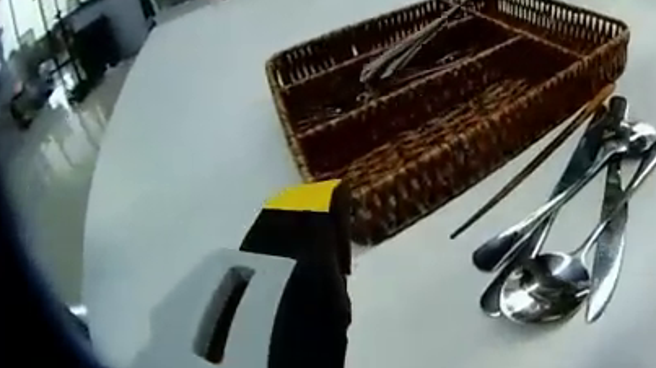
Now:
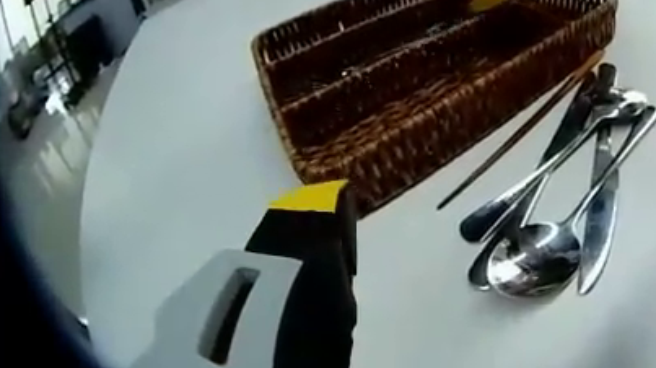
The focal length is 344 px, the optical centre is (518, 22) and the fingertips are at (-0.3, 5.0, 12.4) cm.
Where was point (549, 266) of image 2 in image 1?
[560, 296]
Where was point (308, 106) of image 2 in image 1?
[323, 133]
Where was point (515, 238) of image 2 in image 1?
[527, 268]
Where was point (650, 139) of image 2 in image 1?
out of view
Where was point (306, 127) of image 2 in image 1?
[321, 154]
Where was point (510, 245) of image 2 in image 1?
[523, 275]
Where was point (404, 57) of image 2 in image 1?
[419, 88]
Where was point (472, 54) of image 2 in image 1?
[486, 85]
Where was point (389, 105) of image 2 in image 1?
[403, 133]
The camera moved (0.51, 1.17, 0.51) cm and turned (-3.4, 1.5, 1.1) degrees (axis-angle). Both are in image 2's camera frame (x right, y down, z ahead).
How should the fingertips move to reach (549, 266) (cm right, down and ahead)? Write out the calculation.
Same point in image 1: (560, 296)
Lens distortion: too large to triangulate
Depth ≈ 13.9 cm
Right of the camera ≈ 1.5 cm
Down from the camera ≈ 12.0 cm
Offset = (right, down, depth) - fingertips = (1.5, 12.0, 13.9) - (-0.3, 5.0, 12.4) = (1.8, 7.0, 1.5) cm
Between the fingers? no
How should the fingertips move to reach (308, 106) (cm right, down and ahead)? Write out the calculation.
Same point in image 1: (323, 133)
Lens distortion: too large to triangulate
Depth ≈ 22.0 cm
Right of the camera ≈ -15.9 cm
Down from the camera ≈ 6.3 cm
Offset = (right, down, depth) - fingertips = (-15.9, 6.3, 22.0) - (-0.3, 5.0, 12.4) = (-15.6, 1.3, 9.6) cm
Between the fingers? no
